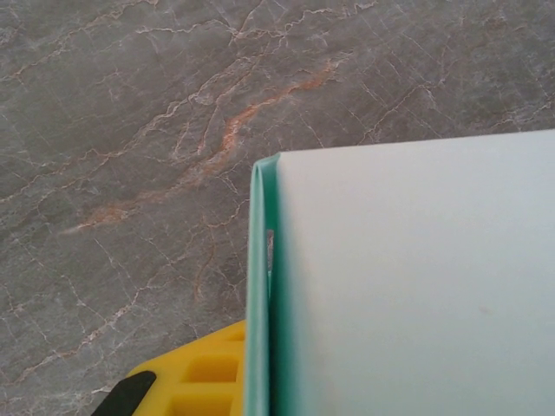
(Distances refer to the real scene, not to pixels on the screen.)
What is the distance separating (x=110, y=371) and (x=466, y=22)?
297mm

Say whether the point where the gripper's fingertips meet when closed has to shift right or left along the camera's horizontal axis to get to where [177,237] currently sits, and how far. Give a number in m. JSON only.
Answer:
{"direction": "left", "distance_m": 0.051}

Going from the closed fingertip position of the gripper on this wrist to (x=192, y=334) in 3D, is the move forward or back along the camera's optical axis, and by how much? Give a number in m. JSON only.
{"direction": "forward", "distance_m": 0.077}

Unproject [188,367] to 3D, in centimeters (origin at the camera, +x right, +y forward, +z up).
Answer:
(-1.7, 6.7, -3.2)

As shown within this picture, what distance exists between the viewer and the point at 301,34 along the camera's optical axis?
0.21 m

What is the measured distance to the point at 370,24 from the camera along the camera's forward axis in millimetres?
217

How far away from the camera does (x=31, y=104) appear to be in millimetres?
183

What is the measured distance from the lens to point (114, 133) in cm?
18.5

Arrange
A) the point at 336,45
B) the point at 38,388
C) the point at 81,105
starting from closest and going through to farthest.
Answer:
the point at 38,388
the point at 81,105
the point at 336,45

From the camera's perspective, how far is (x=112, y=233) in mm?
175

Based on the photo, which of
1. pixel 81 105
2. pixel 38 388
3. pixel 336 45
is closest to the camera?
pixel 38 388

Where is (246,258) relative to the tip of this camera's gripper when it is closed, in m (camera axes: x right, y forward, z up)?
(-0.015, 0.087, 0.008)

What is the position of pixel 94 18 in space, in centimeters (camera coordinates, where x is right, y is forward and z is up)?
(-10.4, 19.6, 11.1)

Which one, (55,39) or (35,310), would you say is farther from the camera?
(55,39)

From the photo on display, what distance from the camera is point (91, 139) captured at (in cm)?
18.3

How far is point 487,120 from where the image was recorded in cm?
21.4

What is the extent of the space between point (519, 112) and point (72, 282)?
0.921ft

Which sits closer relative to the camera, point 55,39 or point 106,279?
point 106,279

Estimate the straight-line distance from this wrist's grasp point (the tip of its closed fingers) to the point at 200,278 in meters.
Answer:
0.09

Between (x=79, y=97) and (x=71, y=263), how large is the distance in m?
0.09

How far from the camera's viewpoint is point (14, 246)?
6.63 inches

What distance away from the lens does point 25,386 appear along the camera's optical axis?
0.518ft

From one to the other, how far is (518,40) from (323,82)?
142 millimetres

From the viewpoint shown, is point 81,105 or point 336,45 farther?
point 336,45

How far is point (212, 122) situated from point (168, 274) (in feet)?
0.28

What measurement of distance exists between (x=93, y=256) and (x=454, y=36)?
257 millimetres

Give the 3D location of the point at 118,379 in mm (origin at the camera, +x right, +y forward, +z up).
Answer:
(-75, 163, -82)
